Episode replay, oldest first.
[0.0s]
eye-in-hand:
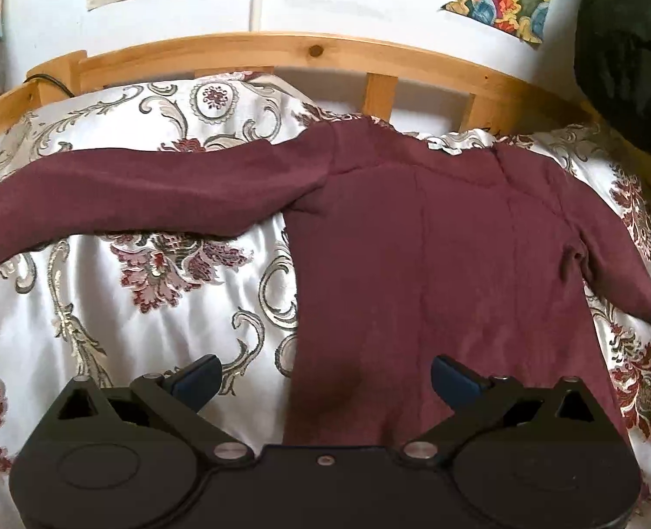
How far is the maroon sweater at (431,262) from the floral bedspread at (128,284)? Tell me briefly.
It's about 10.9 inches.
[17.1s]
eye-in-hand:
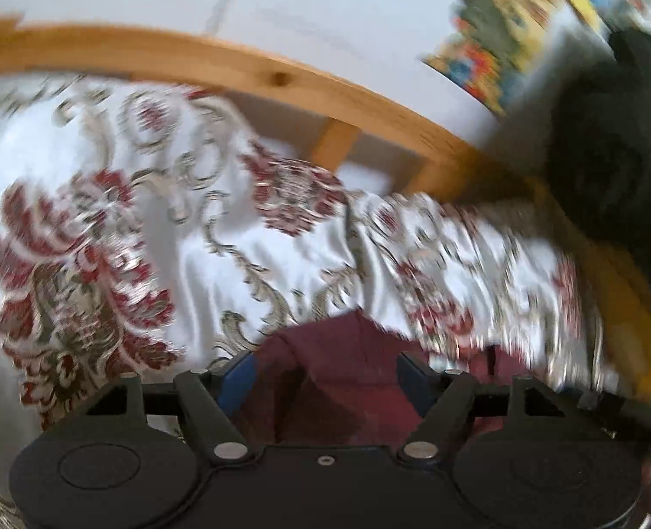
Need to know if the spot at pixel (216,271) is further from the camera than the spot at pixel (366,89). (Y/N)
N
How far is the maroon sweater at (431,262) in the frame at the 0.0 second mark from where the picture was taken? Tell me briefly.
Its depth is about 12.3 inches.
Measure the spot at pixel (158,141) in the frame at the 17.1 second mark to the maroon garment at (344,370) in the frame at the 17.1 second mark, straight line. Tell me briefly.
Around 10.5 inches.
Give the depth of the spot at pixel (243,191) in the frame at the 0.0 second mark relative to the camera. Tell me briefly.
Maybe 12.0 inches.
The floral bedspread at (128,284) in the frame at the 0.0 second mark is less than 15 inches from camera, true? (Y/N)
Y
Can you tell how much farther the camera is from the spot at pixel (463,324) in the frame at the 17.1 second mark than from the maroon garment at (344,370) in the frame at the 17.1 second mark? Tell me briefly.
About 4.1 inches.
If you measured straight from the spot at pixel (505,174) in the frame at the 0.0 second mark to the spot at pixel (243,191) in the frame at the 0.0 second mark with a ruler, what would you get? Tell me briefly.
They're about 14.5 inches apart.
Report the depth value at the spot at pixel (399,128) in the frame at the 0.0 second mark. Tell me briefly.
Its depth is about 20.0 inches.
